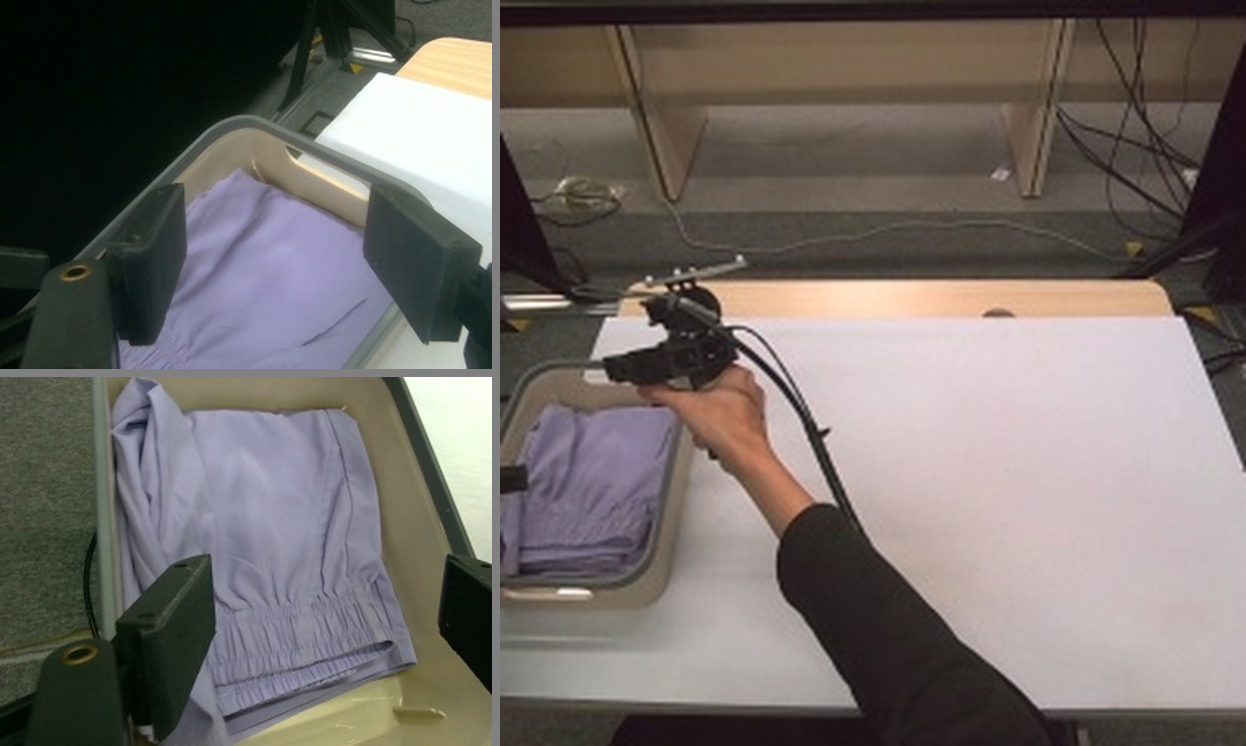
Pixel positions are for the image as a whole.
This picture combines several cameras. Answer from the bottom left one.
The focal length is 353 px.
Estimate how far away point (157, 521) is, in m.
0.177
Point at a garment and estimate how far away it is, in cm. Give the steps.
Location: (280, 504)
Edge pixels: (218, 409), (288, 713)
Apparent size = √((288 − 218)² + (713 − 409)²) = 312 px
Real size ≈ 21.2 cm
Depth = focal length × real size / apparent size = 353 × 21.2 / 312 = 24.0 cm
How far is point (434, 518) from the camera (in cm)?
22.6
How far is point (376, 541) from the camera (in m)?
0.254
